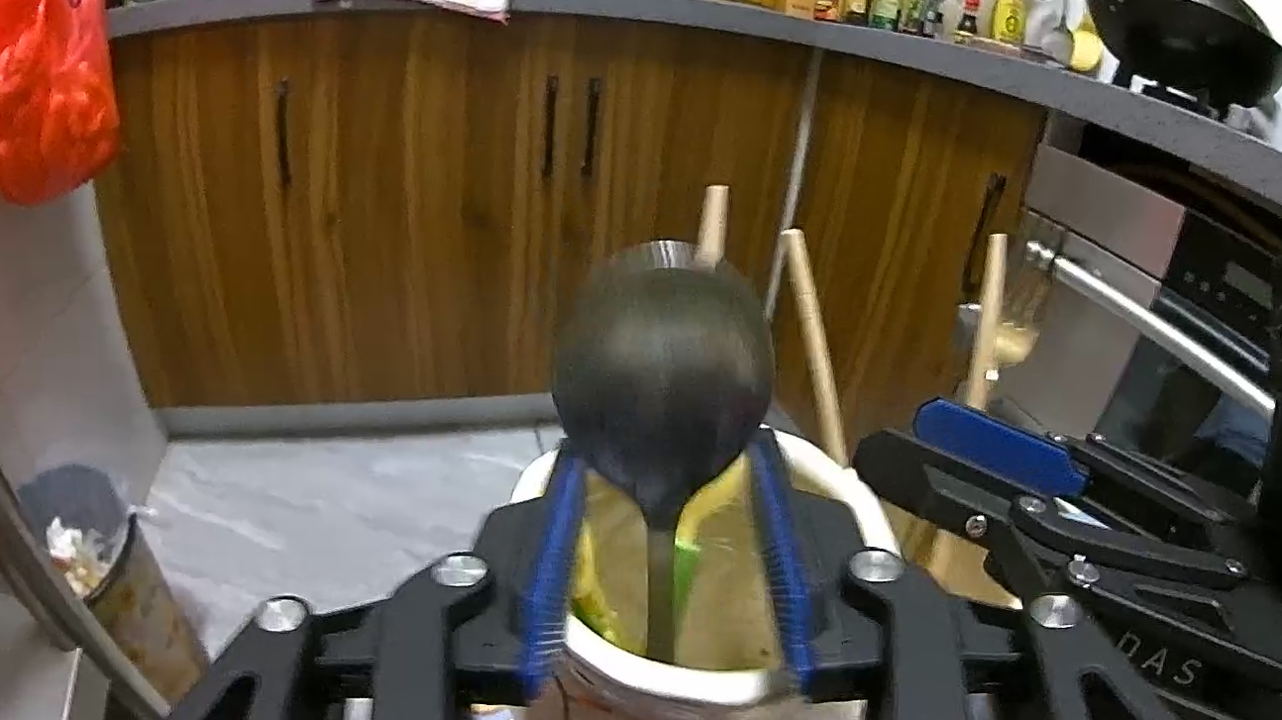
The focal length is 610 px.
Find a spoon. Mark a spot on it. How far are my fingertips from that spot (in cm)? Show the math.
Where the fingertips would meet: pixel (670, 462), depth ≈ 13.1 cm
Spoon: pixel (667, 353), depth ≈ 10.5 cm
Forward = object depth − fingertip depth = 10.5 − 13.1 = -2.6 cm
Right of the fingertips ≈ 0.0 cm
Down from the fingertips ≈ -2.6 cm
Total distance = √(forward² + right² + down²) = √((-2.6)² + 0.0² + (-2.6)²) = 3.7 cm
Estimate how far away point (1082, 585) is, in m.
0.083
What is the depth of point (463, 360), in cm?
102.0
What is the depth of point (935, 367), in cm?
76.1
